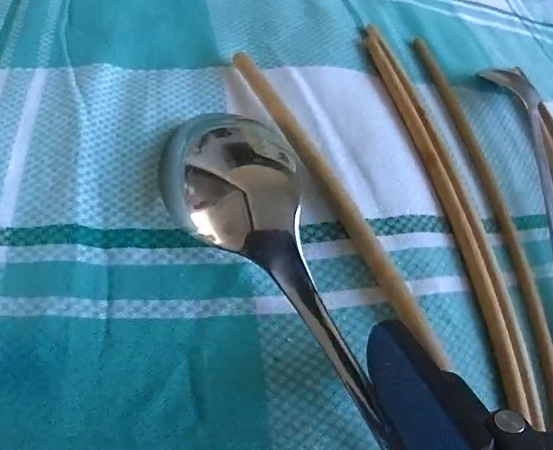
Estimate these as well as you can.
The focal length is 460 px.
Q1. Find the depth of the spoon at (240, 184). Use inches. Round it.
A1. 5 in.

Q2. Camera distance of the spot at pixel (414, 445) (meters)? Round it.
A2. 0.09 m.

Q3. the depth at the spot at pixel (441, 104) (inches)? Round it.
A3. 8 in.

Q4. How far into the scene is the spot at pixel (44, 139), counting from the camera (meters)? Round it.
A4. 0.14 m.

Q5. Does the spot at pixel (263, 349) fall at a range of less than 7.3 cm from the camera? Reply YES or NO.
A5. NO.

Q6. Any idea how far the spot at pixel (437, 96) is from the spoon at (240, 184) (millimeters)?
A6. 123 mm.

